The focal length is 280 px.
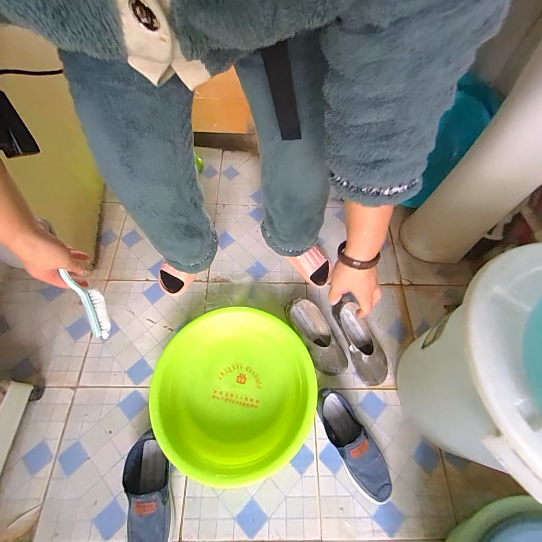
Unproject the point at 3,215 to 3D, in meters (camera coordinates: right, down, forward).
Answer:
(-0.322, -0.066, 0.343)

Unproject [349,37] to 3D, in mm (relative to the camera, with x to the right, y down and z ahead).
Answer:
(61, -183, 224)

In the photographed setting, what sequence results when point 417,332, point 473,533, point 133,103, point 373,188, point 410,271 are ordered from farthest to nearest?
point 410,271 → point 417,332 → point 473,533 → point 133,103 → point 373,188

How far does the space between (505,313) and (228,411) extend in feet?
1.968

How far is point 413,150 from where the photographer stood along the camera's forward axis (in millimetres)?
297

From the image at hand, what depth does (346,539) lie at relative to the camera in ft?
2.003

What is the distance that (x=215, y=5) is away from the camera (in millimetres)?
184

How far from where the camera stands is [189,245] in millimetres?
659

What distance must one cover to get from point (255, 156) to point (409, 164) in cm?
88.0

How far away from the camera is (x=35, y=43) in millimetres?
580

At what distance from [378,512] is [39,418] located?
0.811m

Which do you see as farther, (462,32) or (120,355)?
(120,355)

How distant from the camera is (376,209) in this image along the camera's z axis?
36.4cm

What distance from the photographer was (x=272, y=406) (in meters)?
0.711

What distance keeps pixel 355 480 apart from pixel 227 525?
0.291 metres

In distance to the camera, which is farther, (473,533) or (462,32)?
(473,533)

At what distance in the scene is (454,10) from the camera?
0.180m

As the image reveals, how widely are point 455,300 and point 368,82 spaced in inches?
31.49

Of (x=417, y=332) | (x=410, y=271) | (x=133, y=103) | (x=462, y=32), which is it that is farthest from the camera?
(x=410, y=271)

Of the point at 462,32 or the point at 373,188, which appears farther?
the point at 373,188

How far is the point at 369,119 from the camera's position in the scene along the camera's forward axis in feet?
0.948

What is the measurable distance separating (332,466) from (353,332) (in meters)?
0.329

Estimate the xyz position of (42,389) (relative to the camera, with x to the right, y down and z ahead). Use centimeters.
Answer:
(-56.3, 29.1, 70.1)
